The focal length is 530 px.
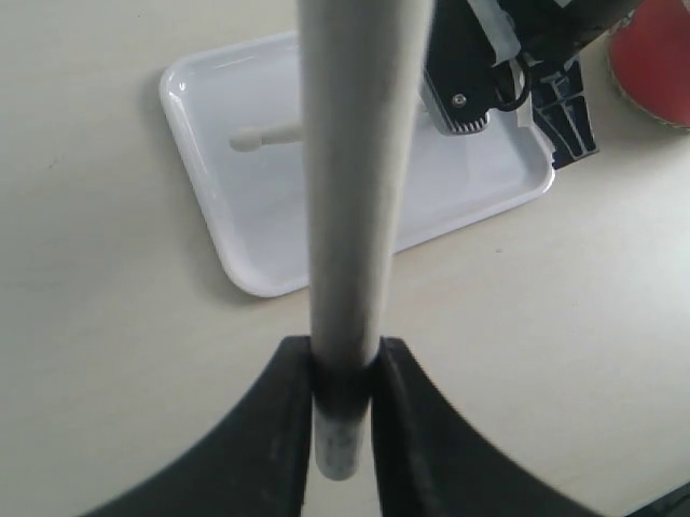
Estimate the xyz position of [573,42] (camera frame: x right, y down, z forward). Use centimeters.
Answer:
(11.4, -9.5, 26.5)

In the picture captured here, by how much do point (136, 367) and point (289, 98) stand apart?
0.720 feet

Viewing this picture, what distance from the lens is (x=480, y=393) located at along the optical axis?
1.141 feet

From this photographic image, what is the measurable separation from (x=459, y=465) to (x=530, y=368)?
1.028ft

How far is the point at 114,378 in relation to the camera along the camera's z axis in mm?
323

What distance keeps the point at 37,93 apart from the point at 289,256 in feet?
0.710

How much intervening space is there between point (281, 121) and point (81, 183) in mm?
145

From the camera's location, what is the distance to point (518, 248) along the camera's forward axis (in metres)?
0.388

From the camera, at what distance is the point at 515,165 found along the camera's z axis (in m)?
0.411

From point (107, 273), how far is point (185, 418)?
0.347 feet

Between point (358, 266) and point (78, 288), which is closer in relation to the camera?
point (358, 266)

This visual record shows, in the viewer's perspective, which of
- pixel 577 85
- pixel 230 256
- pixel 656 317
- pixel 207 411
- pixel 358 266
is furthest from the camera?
pixel 656 317

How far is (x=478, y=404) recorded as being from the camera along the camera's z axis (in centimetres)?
34.5

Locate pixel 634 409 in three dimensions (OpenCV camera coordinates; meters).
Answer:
(0.194, 0.116, 0.356)

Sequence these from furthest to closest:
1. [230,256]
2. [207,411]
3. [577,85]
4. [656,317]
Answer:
[656,317] → [230,256] → [207,411] → [577,85]

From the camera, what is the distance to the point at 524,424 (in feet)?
1.129

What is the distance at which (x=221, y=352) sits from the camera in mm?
336

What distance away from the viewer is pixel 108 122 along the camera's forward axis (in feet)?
1.252

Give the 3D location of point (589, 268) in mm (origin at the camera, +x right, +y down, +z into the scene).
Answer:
(179, 25, 389)

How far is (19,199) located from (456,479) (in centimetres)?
37.0

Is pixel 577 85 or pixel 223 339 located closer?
pixel 577 85

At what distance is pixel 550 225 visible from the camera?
398mm

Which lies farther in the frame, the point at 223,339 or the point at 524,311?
the point at 524,311
